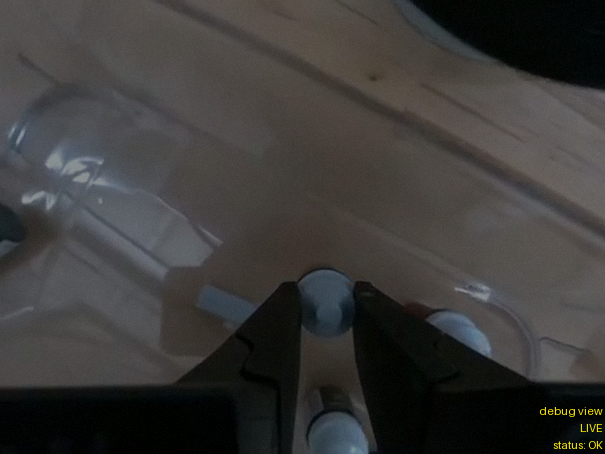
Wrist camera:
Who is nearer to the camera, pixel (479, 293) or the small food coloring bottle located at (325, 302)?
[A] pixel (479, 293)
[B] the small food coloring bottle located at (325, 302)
[B]
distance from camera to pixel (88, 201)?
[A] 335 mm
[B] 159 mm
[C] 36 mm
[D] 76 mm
[B]
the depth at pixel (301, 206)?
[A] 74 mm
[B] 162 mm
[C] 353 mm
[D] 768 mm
[B]
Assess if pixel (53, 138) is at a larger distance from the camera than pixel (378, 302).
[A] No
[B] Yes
[B]
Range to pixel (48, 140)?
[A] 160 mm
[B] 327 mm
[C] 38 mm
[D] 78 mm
[A]
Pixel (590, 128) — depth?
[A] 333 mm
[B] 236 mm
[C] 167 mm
[C]
